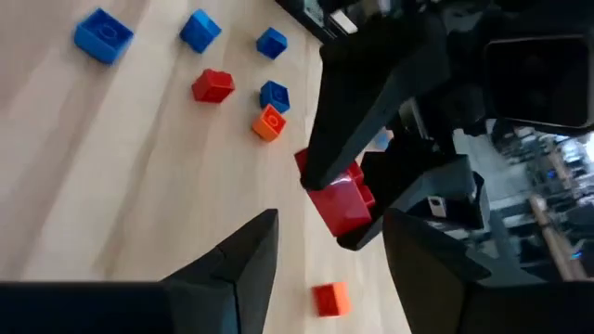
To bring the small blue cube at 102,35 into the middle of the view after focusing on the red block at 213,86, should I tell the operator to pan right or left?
left

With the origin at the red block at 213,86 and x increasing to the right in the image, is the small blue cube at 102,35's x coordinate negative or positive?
negative

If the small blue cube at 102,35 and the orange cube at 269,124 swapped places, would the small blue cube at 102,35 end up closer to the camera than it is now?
no

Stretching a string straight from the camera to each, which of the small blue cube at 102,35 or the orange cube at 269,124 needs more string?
the orange cube

